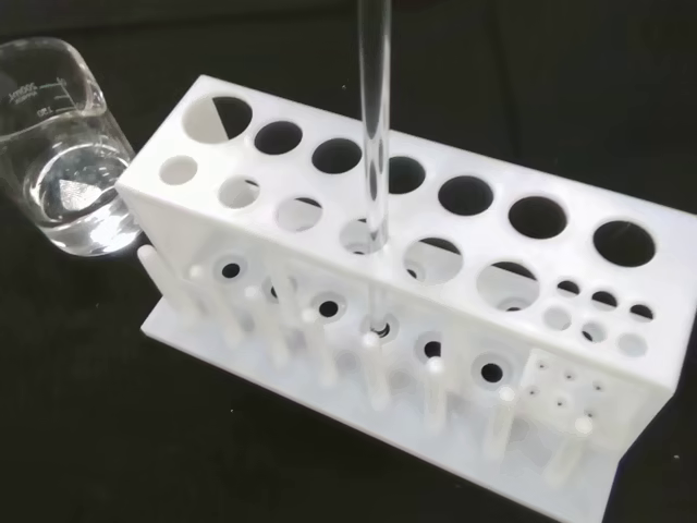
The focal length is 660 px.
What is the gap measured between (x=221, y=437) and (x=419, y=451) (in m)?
0.092

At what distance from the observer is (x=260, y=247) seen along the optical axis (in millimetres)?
271

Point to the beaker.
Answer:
(62, 148)

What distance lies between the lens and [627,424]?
0.821 feet

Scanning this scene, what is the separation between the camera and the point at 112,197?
34.9cm

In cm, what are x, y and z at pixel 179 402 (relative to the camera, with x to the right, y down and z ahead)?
(-8.3, 6.7, 32.1)

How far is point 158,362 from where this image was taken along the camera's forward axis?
33.3cm

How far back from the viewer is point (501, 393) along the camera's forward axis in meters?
0.238

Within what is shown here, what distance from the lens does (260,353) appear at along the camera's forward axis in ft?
1.060

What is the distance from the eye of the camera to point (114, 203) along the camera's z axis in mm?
352

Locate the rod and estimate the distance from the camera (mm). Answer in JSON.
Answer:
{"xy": [375, 131], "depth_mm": 197}

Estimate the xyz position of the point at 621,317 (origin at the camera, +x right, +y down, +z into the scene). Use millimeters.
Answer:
(91, 19, 225)

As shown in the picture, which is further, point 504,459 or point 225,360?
point 225,360

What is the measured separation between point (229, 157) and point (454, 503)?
176mm

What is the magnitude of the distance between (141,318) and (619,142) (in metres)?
0.280

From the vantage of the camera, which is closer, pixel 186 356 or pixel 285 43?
pixel 186 356

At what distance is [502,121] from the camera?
39.6 cm

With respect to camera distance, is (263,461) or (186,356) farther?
(186,356)

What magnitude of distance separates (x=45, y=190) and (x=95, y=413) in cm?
11.1
